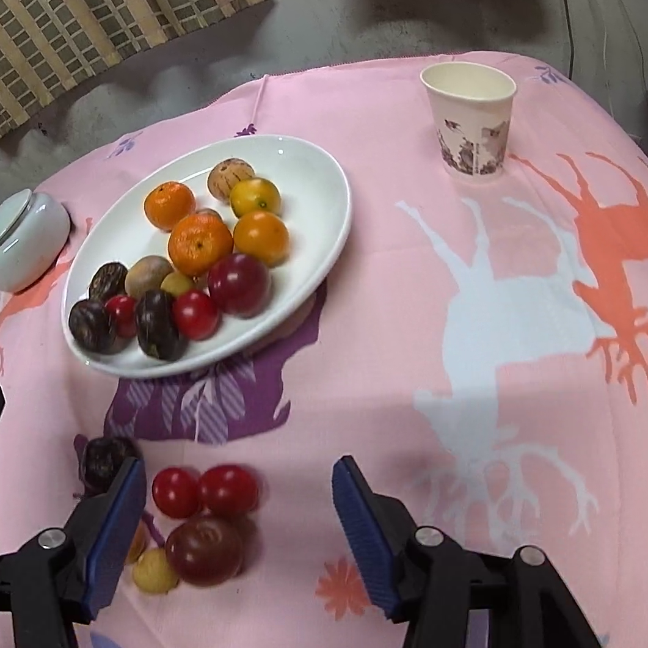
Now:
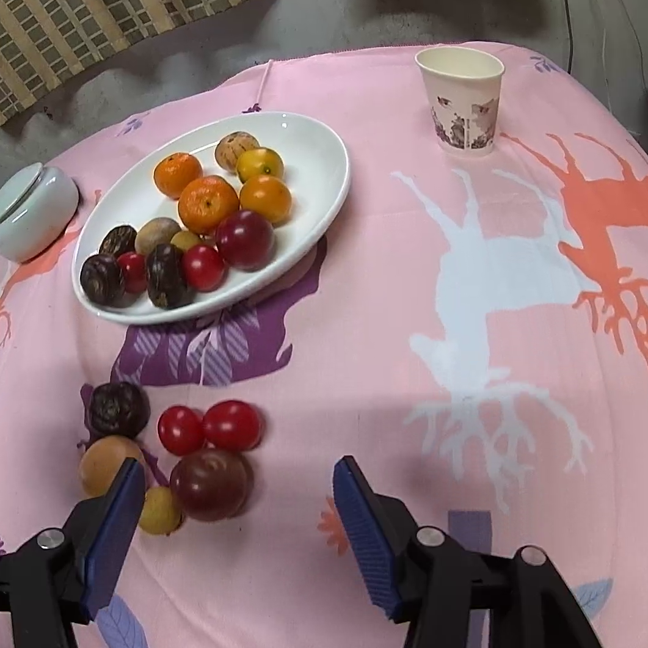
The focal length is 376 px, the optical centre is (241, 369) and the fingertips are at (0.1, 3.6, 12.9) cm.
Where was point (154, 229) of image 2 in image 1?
[144, 270]
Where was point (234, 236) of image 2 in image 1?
[228, 281]
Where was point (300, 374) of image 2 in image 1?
[299, 430]
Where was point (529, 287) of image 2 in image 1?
[541, 335]
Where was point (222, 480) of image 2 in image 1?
[217, 548]
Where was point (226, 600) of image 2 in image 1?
out of view
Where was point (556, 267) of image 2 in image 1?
[570, 310]
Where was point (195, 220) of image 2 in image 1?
[186, 262]
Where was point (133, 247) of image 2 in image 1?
[123, 288]
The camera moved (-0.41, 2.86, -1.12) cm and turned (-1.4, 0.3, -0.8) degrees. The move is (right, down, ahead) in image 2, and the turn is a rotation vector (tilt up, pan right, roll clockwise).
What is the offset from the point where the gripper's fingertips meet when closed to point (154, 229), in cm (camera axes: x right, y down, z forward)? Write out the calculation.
Same point in image 1: (144, 270)
Lens distortion: too large to triangulate
Depth by eye ≈ 28.2 cm
Right of the camera ≈ -7.0 cm
Down from the camera ≈ -11.2 cm
From the fingertips = (right, down, depth) − fingertips = (-7.0, -11.2, 28.2) − (0.1, 3.6, 12.9) = (-7.1, -14.8, 15.3) cm
Between the fingers? no
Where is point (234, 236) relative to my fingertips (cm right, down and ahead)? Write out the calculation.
Same point in image 1: (228, 281)
Lens distortion: too large to triangulate
Depth by eye ≈ 23.4 cm
Right of the camera ≈ -0.5 cm
Down from the camera ≈ -8.7 cm
From the fingertips = (right, down, depth) − fingertips = (-0.5, -8.7, 23.4) − (0.1, 3.6, 12.9) = (-0.6, -12.3, 10.5) cm
Between the fingers? no
